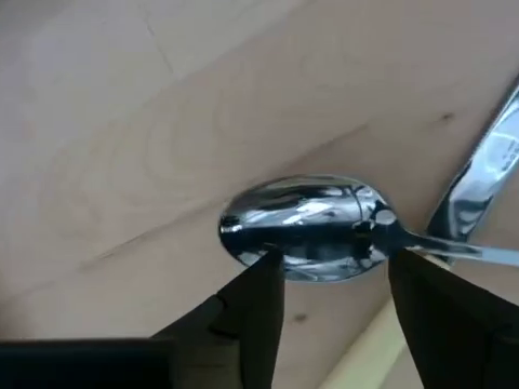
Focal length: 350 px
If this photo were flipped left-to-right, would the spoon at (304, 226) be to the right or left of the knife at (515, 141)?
Right

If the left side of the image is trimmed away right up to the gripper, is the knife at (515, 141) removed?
No

